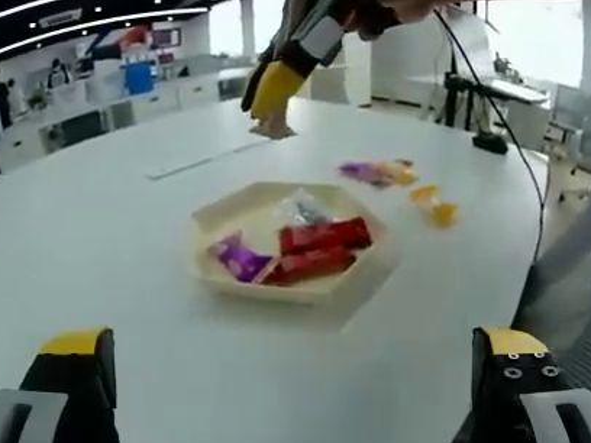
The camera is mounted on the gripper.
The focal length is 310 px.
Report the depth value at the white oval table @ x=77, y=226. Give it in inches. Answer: Roughly 15.4 in.
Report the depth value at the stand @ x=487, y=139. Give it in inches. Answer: Roughly 24.6 in.
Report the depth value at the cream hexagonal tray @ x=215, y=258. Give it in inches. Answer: Roughly 12.2 in.
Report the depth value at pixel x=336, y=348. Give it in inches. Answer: Roughly 9.0 in.
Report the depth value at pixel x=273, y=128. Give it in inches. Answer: Roughly 9.4 in.
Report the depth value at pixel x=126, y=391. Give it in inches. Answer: Roughly 7.3 in.
